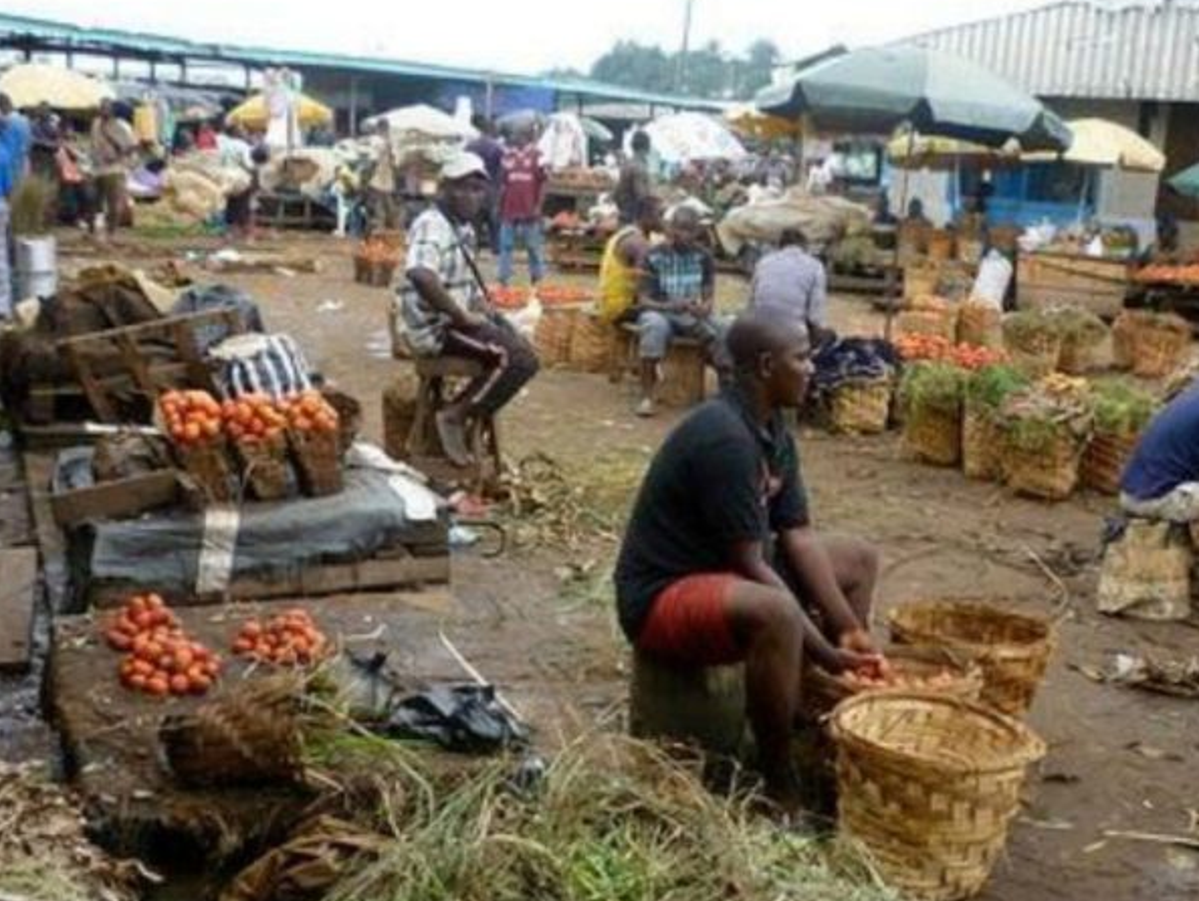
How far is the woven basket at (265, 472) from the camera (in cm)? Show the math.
Edges: (258, 439), (276, 501)
True span ≈ 27.0 cm
Span in pixels = √((276 - 258)² + (501 - 439)²) = 65 px
Focal length ≈ 1460 px
Distance from the camera = focal length · true span / span in pixels = 1460 · 27.0 / 65 = 606.5 cm
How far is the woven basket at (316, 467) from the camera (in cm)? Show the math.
Edges: (316, 433), (316, 496)
True span ≈ 27.2 cm
Span in pixels = 496 - 433 = 63 px
Distance from the camera = focal length · true span / span in pixels = 1460 · 27.2 / 63 = 630.3 cm
